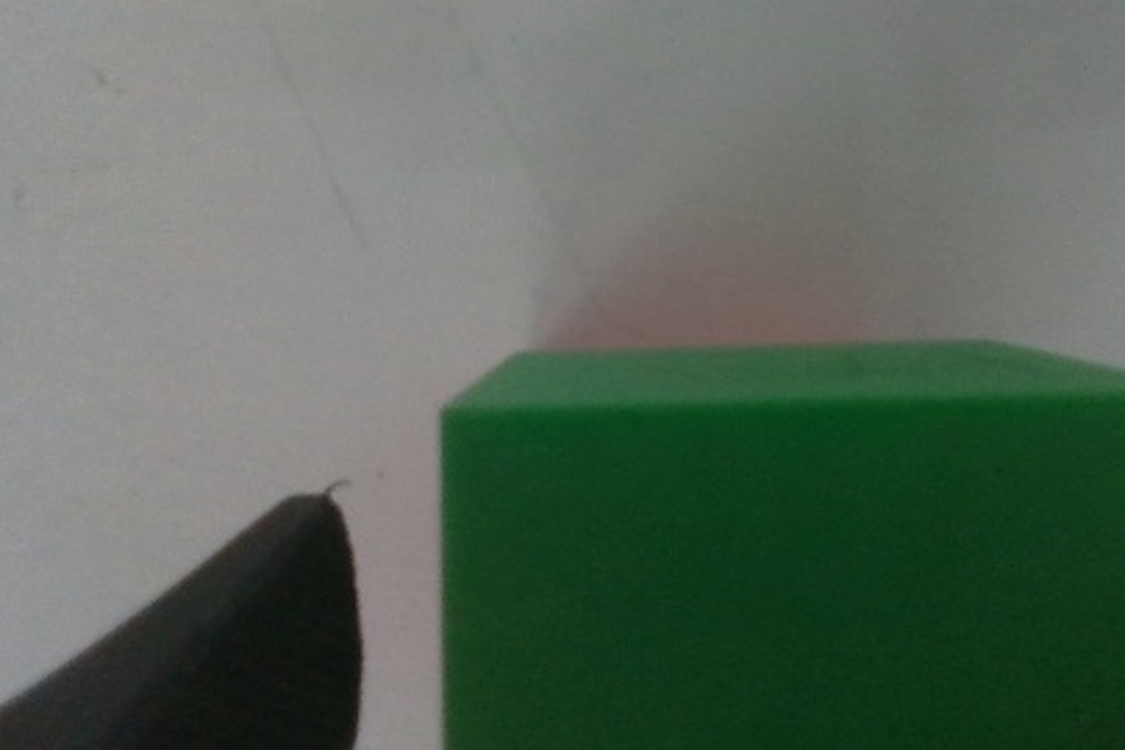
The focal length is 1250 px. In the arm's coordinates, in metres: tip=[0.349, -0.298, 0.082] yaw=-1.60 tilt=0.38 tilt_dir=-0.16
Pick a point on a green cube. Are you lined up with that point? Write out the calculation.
Green cube: at (820, 543)
Where the gripper would land: (756, 558)
Error right in the image ≈ 0.003 m
Error up in the image ≈ 0.008 m
Image right, in the arm's axes = (cos(yaw), sin(yaw)) = (cos(-1.60), sin(-1.60)) = (-0.029, -1.000)
Image up, in the arm's axes = (-sin(yaw), cos(yaw)) = (1.000, -0.029)
Move = error right × image right + error up × image up = 0.003 × (-0.029, -1.000) + 0.008 × (1.000, -0.029) = (0.008, -0.003) m
Goal = tip + move = (0.349, -0.298) + (0.008, -0.003) = (0.357, -0.301) m
Length of the move = √(0.008² + (-0.003)²) = 0.009 m
Lined up (within 0.02 m)? 0.009 < 0.02, so yes
